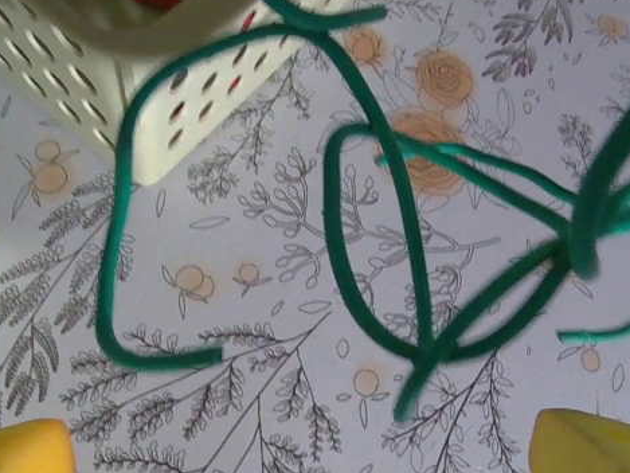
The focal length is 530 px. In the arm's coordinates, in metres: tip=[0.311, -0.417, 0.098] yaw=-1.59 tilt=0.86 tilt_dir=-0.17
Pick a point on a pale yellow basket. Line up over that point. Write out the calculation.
Pale yellow basket: at (165, 101)
Where the gripper would land: (256, 454)
Error right in the image: about -0.033 m
Error up in the image: about 0.088 m
Image right, in the arm's axes = (cos(yaw), sin(yaw)) = (cos(-1.59), sin(-1.59)) = (-0.019, -1.000)
Image up, in the arm's axes = (-sin(yaw), cos(yaw)) = (1.000, -0.019)
Move = error right * image right + error up * image up = -0.033 * (-0.019, -1.000) + 0.088 * (1.000, -0.019) = (0.089, 0.031) m
New position = tip + move = (0.311, -0.417) + (0.089, 0.031) = (0.400, -0.386) m
Length of the move = sqrt(0.089^2 + 0.031^2) = 0.094 m
Lined up before the move (within 0.02 m)? 0.094 >= 0.02, so no
